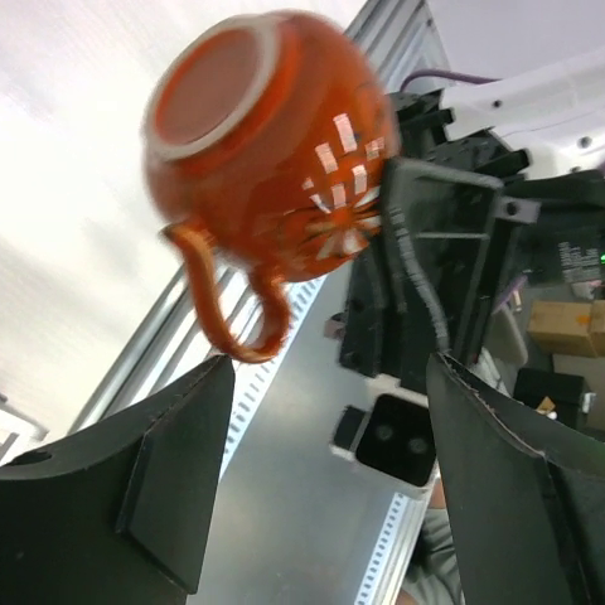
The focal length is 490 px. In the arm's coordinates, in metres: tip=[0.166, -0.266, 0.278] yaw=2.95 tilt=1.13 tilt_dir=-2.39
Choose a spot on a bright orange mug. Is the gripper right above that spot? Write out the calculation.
Bright orange mug: at (272, 132)
Where the gripper would land: (15, 320)
Gap right in the picture ≈ -0.023 m (as if seen from straight overhead; perspective puts the point's pixel right of the landing spot)
Gap up in the picture ≈ 0.065 m
Picture right, in the arm's axes = (cos(yaw), sin(yaw)) = (cos(2.95), sin(2.95)) = (-0.982, 0.190)
Picture up, in the arm's axes = (-sin(yaw), cos(yaw)) = (-0.190, -0.982)
Move = gap right × picture right + gap up × picture up = -0.023 × (-0.982, 0.190) + 0.065 × (-0.190, -0.982) = (0.010, -0.068) m
New position = tip + move = (0.166, -0.266) + (0.010, -0.068) = (0.176, -0.334) m
Length of the move = √(0.010² + (-0.068)²) = 0.069 m
Lined up (within 0.02 m)? 0.069 ≥ 0.02, so no
